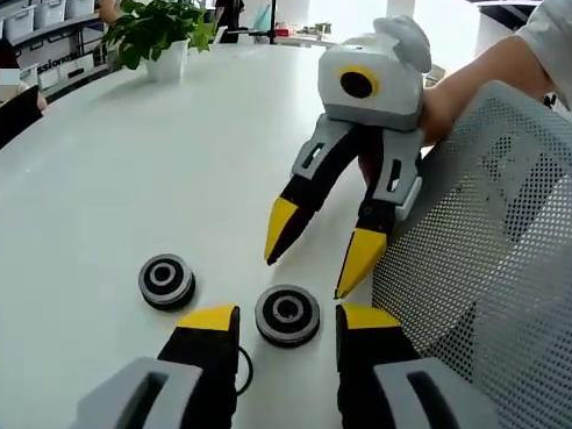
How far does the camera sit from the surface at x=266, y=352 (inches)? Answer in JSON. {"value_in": 5.8}
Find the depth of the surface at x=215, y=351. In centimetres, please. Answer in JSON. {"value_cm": 7.5}
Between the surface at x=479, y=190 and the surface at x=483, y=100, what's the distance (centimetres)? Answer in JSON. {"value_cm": 8.6}
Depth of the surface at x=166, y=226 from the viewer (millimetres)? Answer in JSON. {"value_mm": 219}
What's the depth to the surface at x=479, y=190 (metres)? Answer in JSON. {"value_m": 0.140}
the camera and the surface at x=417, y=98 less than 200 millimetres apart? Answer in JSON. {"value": true}
